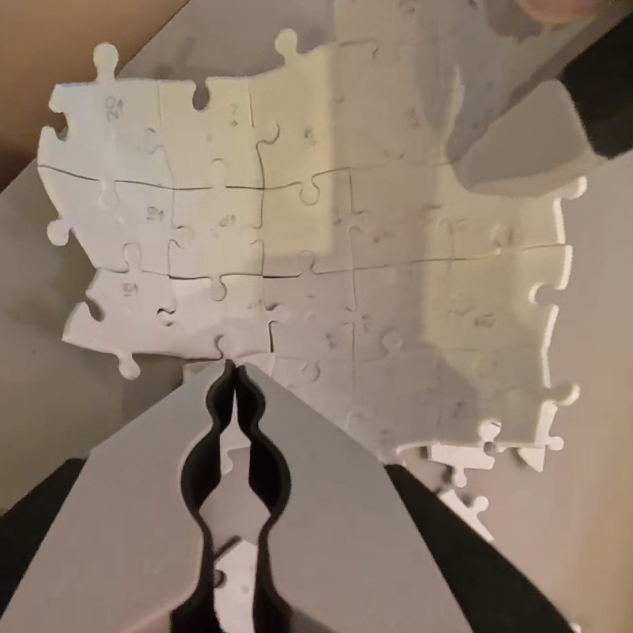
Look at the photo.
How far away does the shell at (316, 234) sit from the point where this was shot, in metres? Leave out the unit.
0.158

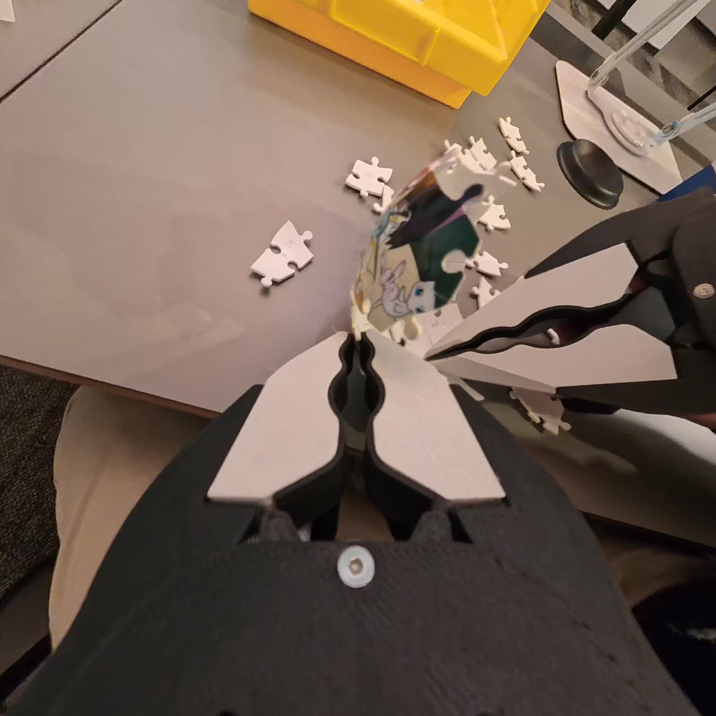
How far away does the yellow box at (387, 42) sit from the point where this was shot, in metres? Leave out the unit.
0.223

